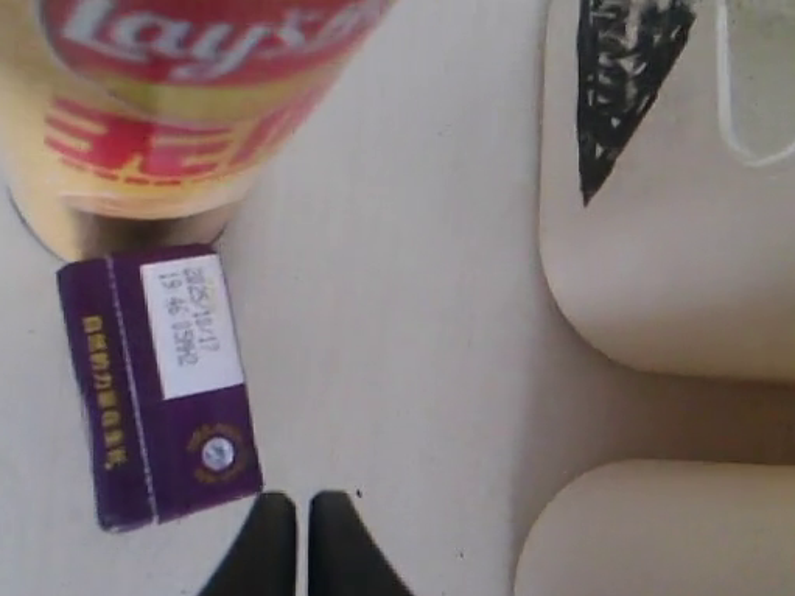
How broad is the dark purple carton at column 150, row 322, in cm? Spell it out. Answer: three centimetres
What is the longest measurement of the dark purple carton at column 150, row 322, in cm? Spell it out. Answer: five centimetres
